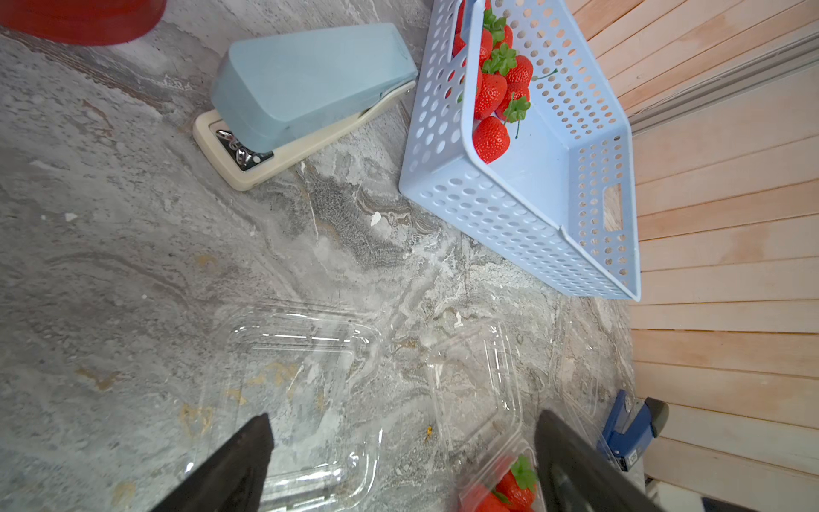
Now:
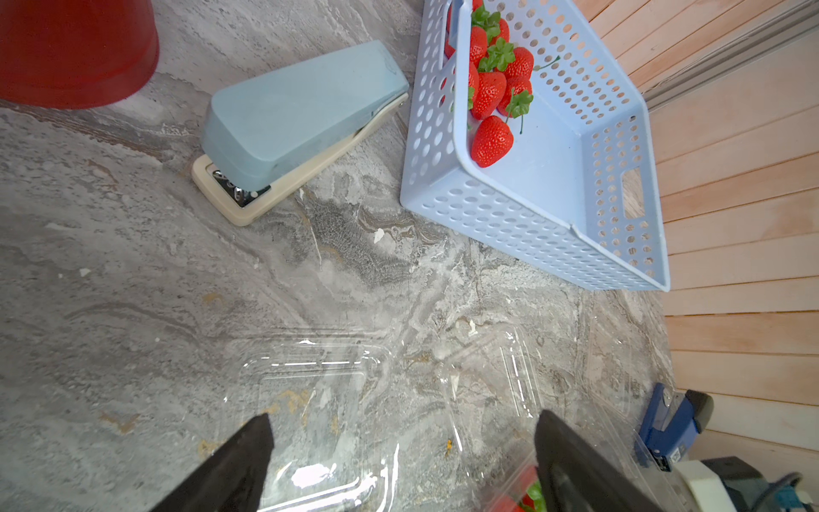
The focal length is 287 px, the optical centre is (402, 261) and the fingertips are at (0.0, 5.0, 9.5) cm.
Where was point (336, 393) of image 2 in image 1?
[323, 370]
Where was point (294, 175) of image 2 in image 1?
[297, 146]
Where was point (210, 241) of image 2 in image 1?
[207, 202]
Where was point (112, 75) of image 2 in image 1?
[117, 14]
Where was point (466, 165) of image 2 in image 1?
[470, 154]
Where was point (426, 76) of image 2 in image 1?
[433, 68]
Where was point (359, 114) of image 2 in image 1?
[369, 93]
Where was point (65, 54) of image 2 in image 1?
out of view
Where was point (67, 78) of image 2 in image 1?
[69, 8]
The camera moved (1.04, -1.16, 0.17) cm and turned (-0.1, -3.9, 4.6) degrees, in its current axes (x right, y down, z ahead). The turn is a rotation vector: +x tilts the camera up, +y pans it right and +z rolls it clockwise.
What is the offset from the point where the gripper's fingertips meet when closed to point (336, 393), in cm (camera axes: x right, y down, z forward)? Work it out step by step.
In image 1: (323, 370)
Lens distortion: small
Without the rotation = (323, 370) rotated by (0.1, 3.9, -4.6) degrees = (352, 373)
Disparity in y = 373 − 393 = -20 px
Pixels from centre = 373 − 261 = 112 px
Depth = (focal length × move down − pixels from centre × move ahead) ÷ disparity = (287 × (-1.16) − 112 × 0.17) ÷ (-20) = (-332.92 − 19.04) ÷ (-20) = -351.96 ÷ (-20) = 17.6 cm
Right of the camera ≈ -4.0 cm
Down from the camera ≈ 7.6 cm
From the fingertips = (right, down, depth) − fingertips = (-4.0, 7.6, 17.6) − (0.0, 5.0, 9.5) = (-4.0, 2.6, 8.1) cm
If I closed now, would that point be between the fingertips? no
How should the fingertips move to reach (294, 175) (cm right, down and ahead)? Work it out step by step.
In image 1: (297, 146)
Lens distortion: small, but non-square pixels can throw off triangulation
Depth by eye ≈ 17.7 cm
Right of the camera ≈ -6.6 cm
Down from the camera ≈ -5.0 cm
From the fingertips = (right, down, depth) − fingertips = (-6.6, -5.0, 17.7) − (0.0, 5.0, 9.5) = (-6.6, -10.0, 8.2) cm
If I closed now, would that point be between the fingertips? no
